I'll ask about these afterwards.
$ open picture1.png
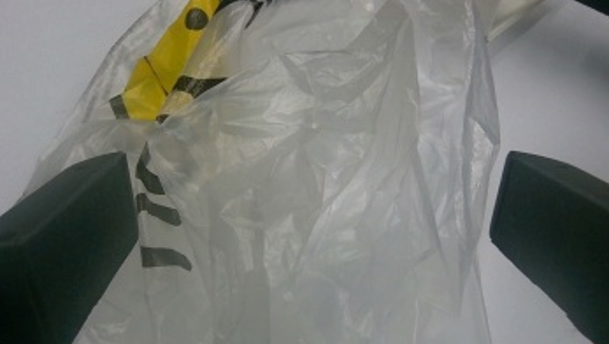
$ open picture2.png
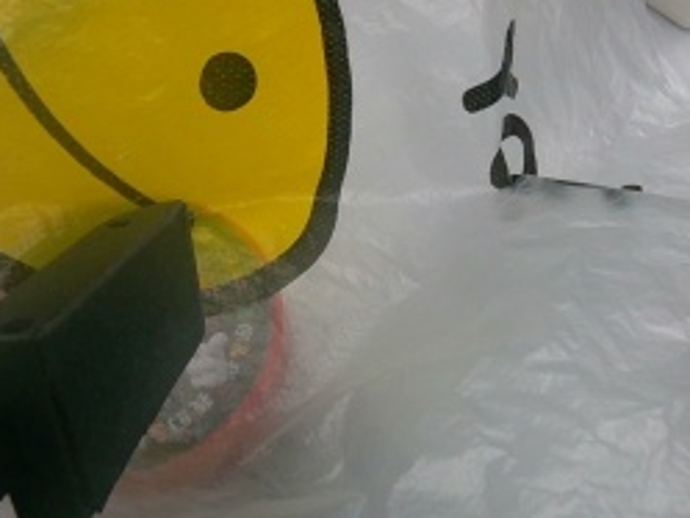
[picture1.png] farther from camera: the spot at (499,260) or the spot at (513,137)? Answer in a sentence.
The farther one is the spot at (513,137).

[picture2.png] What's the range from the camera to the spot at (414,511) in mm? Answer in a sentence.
I'd estimate 174 mm.

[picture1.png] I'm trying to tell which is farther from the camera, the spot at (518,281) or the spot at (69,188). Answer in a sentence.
The spot at (518,281) lies farther out.

